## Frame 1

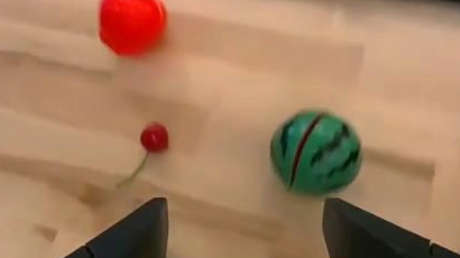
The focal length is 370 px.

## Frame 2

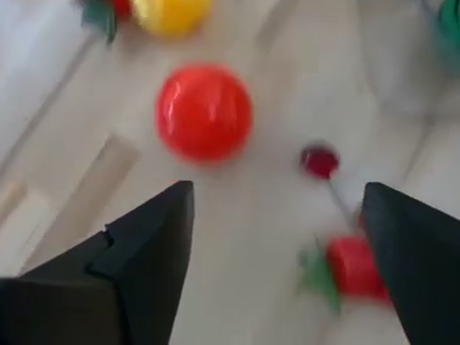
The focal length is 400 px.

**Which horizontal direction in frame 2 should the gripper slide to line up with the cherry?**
right

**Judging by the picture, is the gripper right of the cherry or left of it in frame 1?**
right

